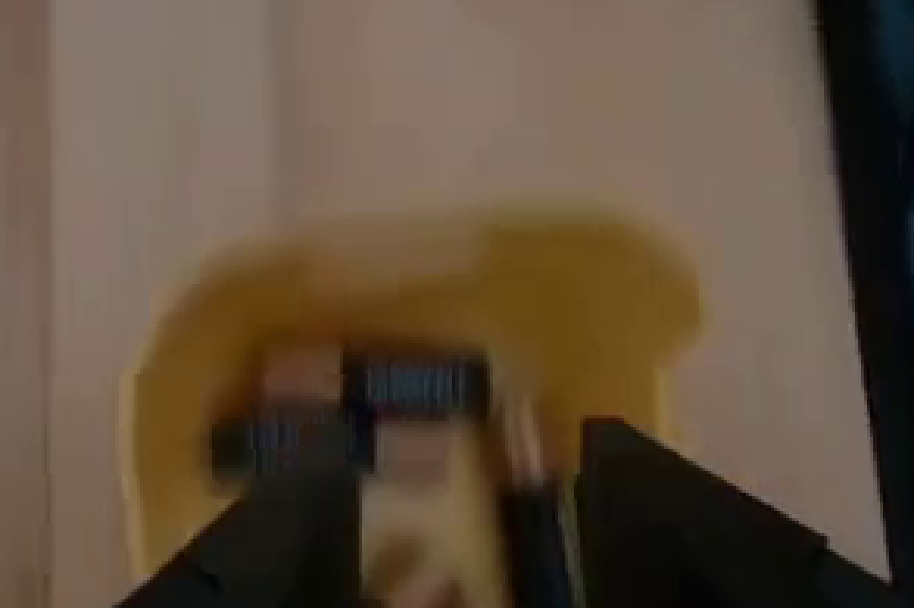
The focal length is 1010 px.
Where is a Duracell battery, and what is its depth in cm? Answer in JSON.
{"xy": [400, 385], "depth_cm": 20.3}
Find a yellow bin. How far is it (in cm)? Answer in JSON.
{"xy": [553, 288], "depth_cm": 19.8}
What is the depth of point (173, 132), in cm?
21.4
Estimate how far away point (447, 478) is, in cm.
21.6
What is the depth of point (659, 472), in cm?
8.9
